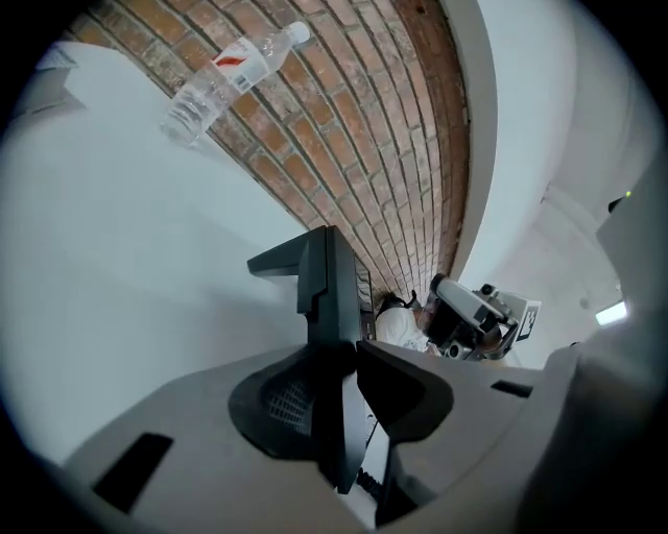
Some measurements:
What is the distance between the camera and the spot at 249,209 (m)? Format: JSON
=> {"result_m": 0.239}
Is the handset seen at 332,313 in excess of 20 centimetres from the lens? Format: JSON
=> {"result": false}
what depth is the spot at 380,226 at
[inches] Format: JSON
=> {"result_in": 23.2}
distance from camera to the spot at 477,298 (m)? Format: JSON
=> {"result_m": 0.141}
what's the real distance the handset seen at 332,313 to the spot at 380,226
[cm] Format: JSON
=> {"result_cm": 55.0}
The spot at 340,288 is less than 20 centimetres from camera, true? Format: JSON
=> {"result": true}
